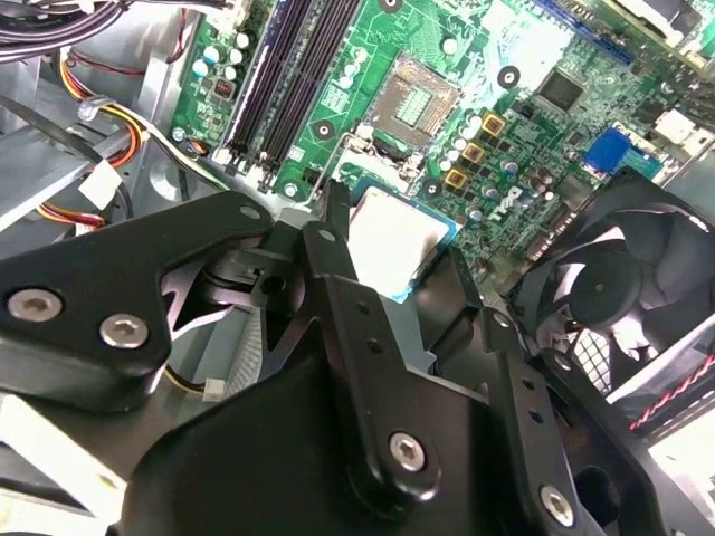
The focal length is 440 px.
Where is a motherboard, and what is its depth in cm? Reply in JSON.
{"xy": [473, 120], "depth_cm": 24.5}
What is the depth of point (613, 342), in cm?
18.4
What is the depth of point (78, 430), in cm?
6.1
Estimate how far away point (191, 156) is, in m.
0.264
